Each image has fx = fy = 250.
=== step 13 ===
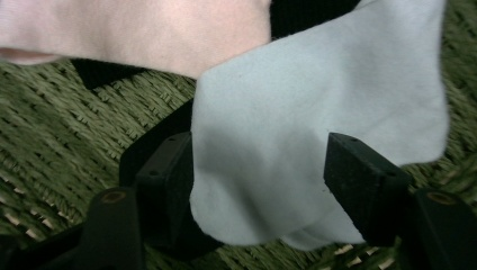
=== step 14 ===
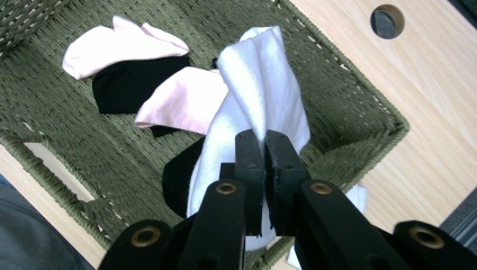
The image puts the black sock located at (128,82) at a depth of 12.0 inches.
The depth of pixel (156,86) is 12.0 inches.
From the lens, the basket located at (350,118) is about 10.8 inches away.
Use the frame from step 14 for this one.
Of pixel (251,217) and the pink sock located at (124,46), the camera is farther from the pink sock located at (124,46).
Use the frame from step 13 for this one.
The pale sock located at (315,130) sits 4.2 inches from the camera.
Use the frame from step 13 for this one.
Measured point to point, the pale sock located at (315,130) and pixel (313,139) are 0.2 inches apart.
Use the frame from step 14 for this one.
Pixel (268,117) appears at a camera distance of 5.2 inches.
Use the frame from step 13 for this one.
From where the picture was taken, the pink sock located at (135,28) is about 4.2 inches away.
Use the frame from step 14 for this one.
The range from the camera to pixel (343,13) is 13.2 inches.
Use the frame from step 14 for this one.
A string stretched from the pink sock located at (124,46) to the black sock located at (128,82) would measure 1.7 inches.
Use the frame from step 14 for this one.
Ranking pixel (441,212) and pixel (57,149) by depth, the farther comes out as pixel (441,212).
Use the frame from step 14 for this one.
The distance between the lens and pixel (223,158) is 4.9 inches.
